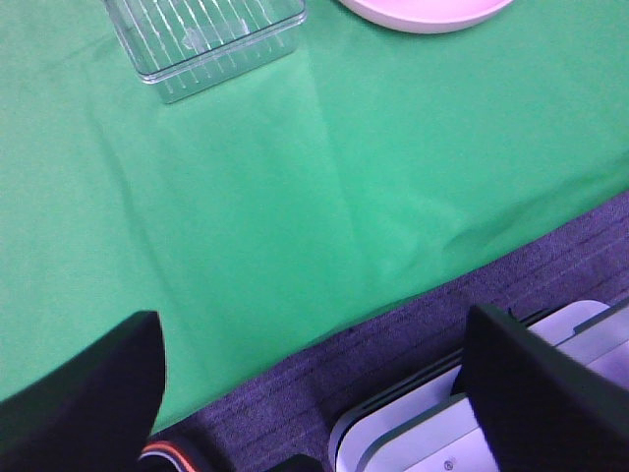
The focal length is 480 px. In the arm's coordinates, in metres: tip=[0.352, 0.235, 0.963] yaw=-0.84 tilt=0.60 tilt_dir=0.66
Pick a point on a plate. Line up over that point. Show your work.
Plate: pixel (407, 22)
Spot straight below the gripper: (287, 335)
Gap right in the image ≈ 0.090 m
Gap up in the image ≈ 0.246 m
Image right, in the arm's axes = (cos(yaw), sin(yaw)) = (cos(-0.84), sin(-0.84)) = (0.667, -0.745)
Image up, in the arm's axes = (-sin(yaw), cos(yaw)) = (0.745, 0.667)
Move = gap right × image right + gap up × image up = 0.090 × (0.667, -0.745) + 0.246 × (0.745, 0.667) = (0.243, 0.097) m
Target = tip + move = (0.352, 0.235) + (0.243, 0.097) = (0.595, 0.332) m
Distance to move = √(0.243² + 0.097²) = 0.262 m
Already lined up (within 0.02 m)? 0.262 ≥ 0.02, so no
